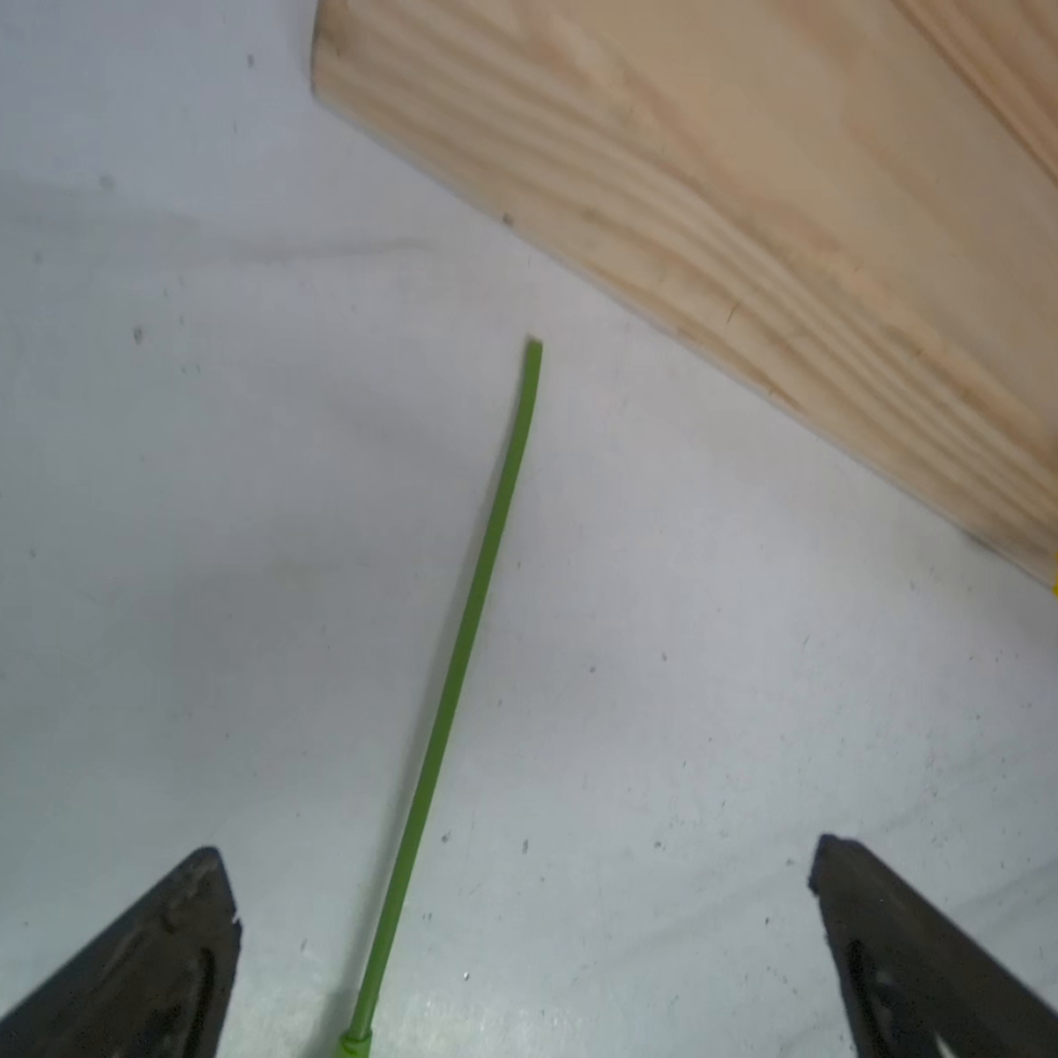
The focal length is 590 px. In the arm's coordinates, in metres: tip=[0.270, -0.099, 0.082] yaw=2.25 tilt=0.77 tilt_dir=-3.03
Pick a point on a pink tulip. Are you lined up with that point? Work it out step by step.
Pink tulip: pixel (459, 658)
Where the gripper would land, going straight down: (386, 774)
Gap right in the image ≈ 0.020 m
Gap up in the image ≈ 0.028 m
Image right, in the arm's axes = (cos(yaw), sin(yaw)) = (cos(2.25), sin(2.25)) = (-0.628, 0.778)
Image up, in the arm's axes = (-sin(yaw), cos(yaw)) = (-0.778, -0.628)
Move = gap right * image right + gap up * image up = 0.020 * (-0.628, 0.778) + 0.028 * (-0.778, -0.628) = (-0.034, -0.002) m
Target = tip + move = (0.270, -0.099) + (-0.034, -0.002) = (0.236, -0.101) m
Length of the move = sqrt((-0.034)^2 + (-0.002)^2) = 0.034 m
Lined up (within 0.02 m)? 0.034 >= 0.02, so no
